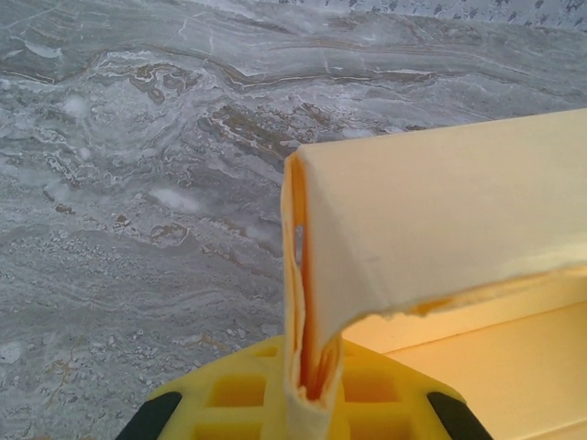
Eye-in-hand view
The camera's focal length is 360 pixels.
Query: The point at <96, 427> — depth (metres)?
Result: 0.161m
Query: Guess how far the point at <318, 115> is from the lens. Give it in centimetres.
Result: 30.0cm
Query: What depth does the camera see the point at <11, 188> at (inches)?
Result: 8.5in
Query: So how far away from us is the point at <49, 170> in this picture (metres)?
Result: 0.227m
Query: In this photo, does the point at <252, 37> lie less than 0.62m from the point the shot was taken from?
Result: yes
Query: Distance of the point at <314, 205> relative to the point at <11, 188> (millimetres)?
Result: 223mm
